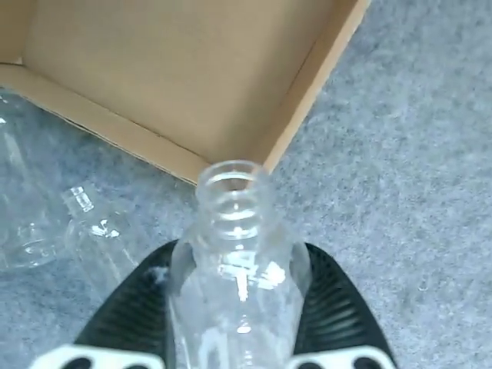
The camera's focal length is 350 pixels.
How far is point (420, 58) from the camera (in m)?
0.197
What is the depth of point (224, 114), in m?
0.203
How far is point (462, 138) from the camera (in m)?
0.211
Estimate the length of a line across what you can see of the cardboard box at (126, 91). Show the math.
Actual size ≈ 13.8 cm
Edges: (14, 91), (318, 91)
Apparent size = 318 - 14 = 304 px
